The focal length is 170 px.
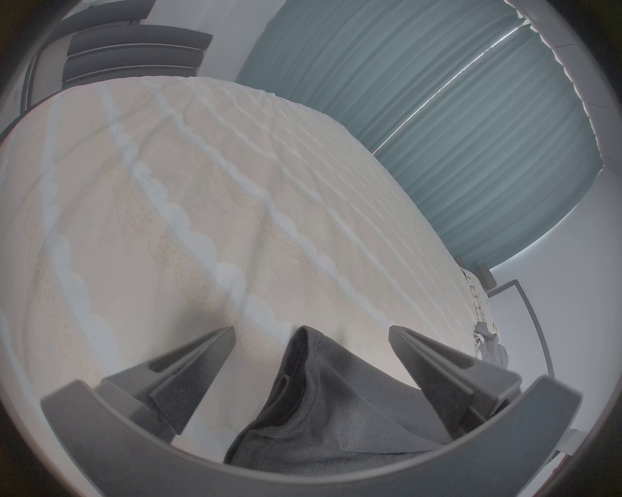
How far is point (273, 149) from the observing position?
0.222 metres

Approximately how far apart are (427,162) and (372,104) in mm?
646

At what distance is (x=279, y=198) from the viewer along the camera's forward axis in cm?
17.0

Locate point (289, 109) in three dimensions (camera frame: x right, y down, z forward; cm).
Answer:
(-6.1, -42.5, 42.1)

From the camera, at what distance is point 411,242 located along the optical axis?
398 mm

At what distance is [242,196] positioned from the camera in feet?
0.464

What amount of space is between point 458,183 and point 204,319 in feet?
5.656

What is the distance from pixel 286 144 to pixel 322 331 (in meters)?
0.282

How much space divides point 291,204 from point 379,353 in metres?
0.180

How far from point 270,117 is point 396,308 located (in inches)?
16.19

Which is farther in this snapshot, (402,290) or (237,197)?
(402,290)

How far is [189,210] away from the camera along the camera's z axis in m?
0.104

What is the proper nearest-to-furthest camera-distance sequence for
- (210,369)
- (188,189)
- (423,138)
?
(210,369)
(188,189)
(423,138)

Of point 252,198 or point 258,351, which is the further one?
point 252,198

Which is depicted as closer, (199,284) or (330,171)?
(199,284)

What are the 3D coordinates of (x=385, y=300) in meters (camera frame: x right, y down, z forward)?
(0.094, 0.064, 0.193)

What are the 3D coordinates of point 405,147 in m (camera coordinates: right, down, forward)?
(0.765, -0.810, 1.112)

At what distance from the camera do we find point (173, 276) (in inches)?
3.12

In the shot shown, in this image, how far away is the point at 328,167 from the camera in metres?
0.310

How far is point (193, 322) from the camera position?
7.6cm

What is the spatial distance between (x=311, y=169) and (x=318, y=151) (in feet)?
0.356

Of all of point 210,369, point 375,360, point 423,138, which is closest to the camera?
point 210,369

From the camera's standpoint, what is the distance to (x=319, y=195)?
0.735 feet
